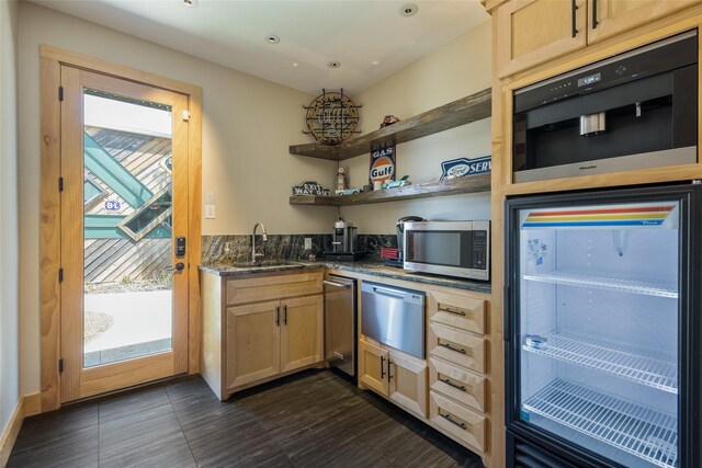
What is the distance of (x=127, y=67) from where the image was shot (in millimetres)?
2465

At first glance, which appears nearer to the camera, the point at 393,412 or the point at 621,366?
the point at 621,366

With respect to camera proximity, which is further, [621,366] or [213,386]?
[213,386]

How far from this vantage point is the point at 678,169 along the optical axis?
1.04 m

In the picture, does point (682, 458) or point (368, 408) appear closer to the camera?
point (682, 458)

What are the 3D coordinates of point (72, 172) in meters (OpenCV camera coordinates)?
(-2.00, -0.44, 2.27)

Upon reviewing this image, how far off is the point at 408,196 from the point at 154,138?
2.16 m

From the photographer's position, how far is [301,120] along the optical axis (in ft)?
11.2

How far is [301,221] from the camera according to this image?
342 centimetres

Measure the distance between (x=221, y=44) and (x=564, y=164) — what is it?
8.68 ft

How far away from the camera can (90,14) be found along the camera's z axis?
88.3 inches

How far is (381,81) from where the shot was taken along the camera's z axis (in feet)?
10.4

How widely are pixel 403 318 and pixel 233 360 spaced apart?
1.31 metres

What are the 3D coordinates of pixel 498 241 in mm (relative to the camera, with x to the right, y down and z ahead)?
(707, 37, 1511)

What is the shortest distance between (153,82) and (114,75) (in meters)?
0.25

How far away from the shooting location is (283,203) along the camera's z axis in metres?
3.30

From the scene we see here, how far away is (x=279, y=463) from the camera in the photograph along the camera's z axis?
172 centimetres

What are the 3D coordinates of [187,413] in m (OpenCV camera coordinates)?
(-1.13, 1.24, 2.18)

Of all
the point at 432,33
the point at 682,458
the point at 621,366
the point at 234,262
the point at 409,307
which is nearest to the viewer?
the point at 682,458

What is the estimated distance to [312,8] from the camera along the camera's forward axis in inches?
84.0

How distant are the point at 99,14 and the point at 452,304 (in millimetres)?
3108

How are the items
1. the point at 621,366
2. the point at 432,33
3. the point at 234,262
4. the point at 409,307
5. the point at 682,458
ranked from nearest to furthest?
the point at 682,458
the point at 621,366
the point at 409,307
the point at 432,33
the point at 234,262

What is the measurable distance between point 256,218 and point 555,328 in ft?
8.43
